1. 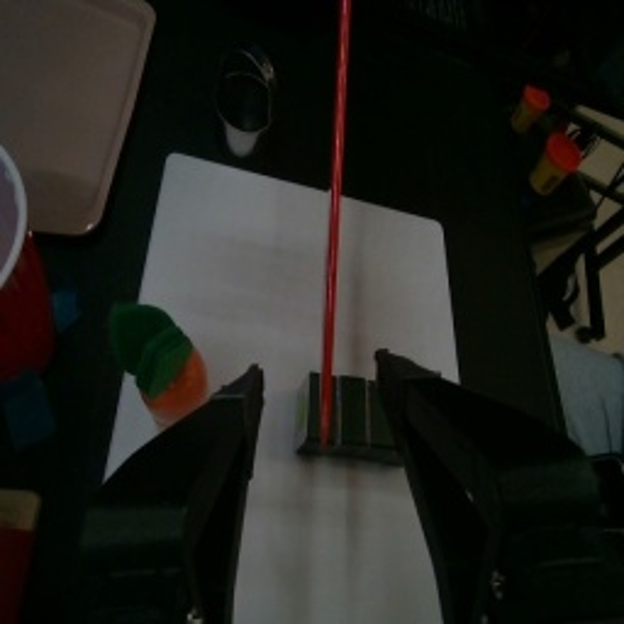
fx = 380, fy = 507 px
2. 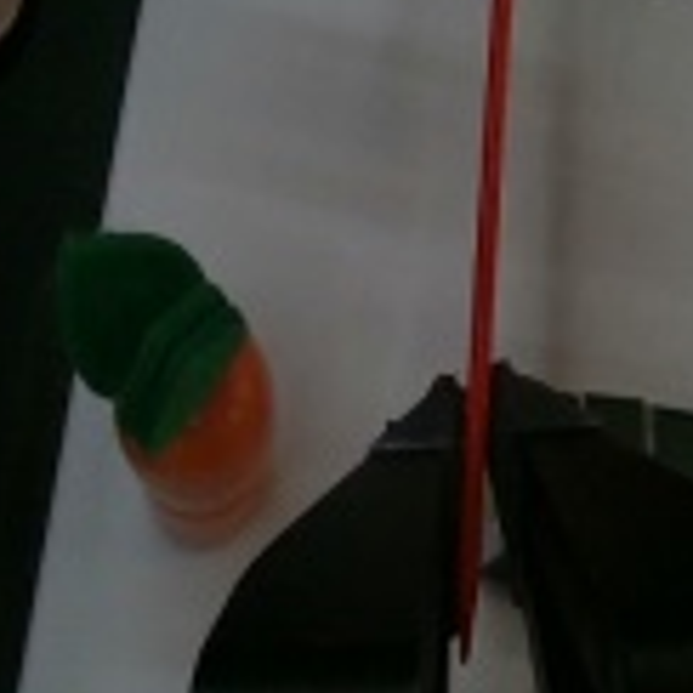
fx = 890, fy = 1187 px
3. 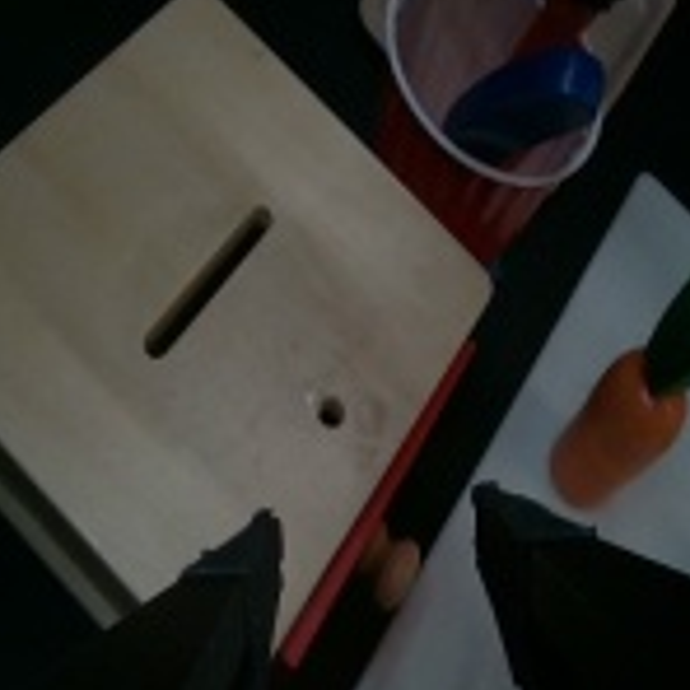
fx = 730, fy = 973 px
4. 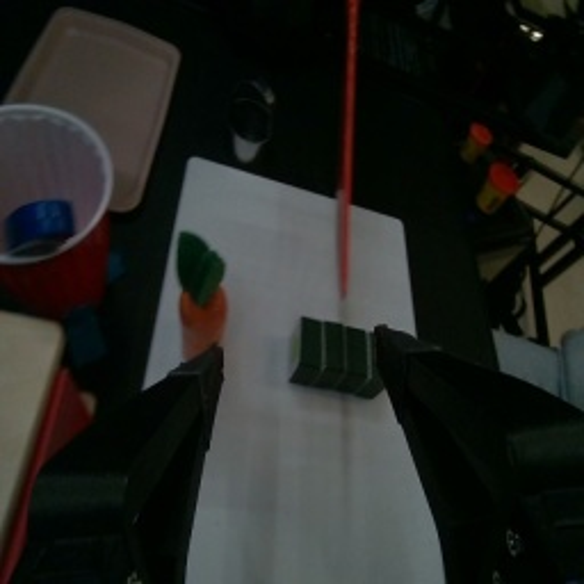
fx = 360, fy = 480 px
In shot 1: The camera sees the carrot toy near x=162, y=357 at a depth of 15.4 centimeters.
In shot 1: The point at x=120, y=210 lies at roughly 31.7 centimeters from the camera.
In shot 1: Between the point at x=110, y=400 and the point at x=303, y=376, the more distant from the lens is the point at x=303, y=376.
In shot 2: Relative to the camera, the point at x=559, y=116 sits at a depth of 33.7 centimeters.
